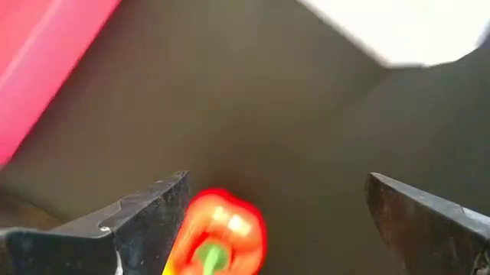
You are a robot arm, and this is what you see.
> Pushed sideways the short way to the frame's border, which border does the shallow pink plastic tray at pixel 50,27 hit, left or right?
Left.
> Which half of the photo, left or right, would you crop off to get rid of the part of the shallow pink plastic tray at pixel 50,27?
Left.
